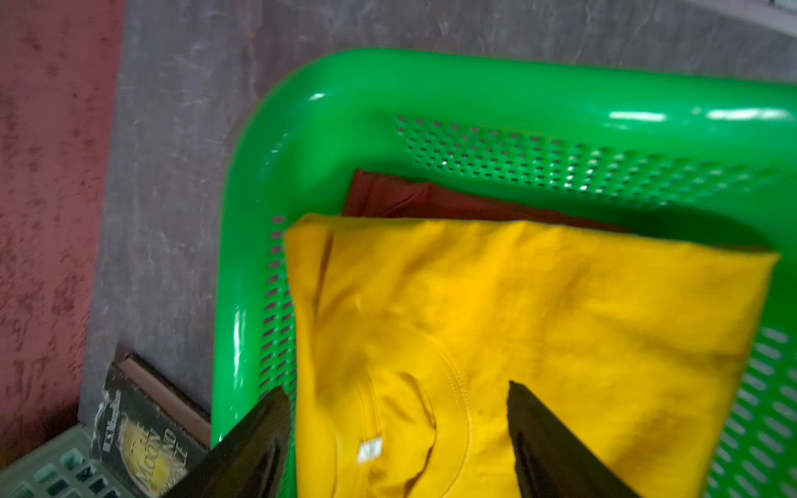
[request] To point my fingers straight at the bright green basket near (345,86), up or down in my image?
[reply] up
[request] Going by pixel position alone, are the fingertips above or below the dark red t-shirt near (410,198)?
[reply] below
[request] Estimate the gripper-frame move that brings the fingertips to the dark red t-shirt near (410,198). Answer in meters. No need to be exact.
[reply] right by 0.01, up by 0.03 and forward by 0.11
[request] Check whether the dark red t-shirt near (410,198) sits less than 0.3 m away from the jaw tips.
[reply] yes
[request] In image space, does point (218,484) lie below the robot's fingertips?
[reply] yes
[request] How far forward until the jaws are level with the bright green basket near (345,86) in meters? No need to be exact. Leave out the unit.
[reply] 0.05
